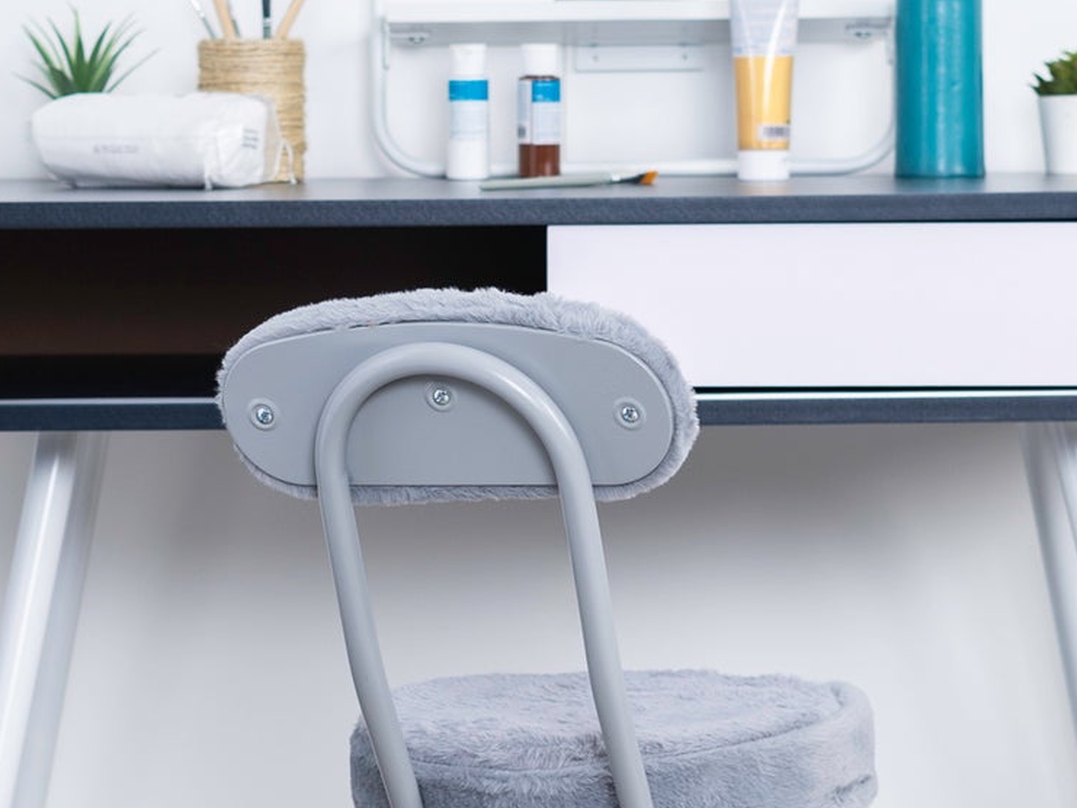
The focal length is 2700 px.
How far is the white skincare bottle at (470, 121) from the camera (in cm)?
236.3
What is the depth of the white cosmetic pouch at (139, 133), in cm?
220.7
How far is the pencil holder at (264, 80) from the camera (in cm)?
238.1
